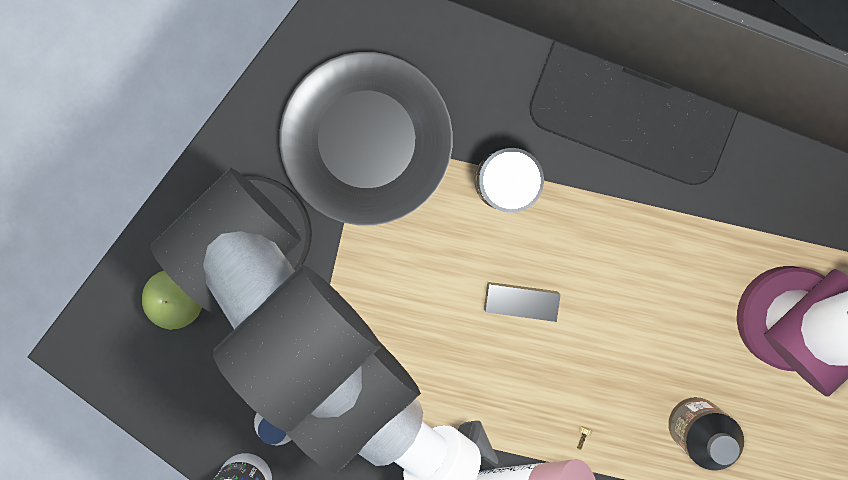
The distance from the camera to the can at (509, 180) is 1.17 m.
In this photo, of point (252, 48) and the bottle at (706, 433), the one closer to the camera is the bottle at (706, 433).
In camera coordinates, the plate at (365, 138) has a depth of 1.29 m.
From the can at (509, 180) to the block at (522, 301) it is 0.16 m.
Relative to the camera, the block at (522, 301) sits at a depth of 1.27 m.
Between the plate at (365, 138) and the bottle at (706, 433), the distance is 0.48 m.
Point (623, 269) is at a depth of 1.30 m.
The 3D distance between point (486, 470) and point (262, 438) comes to 0.23 m.
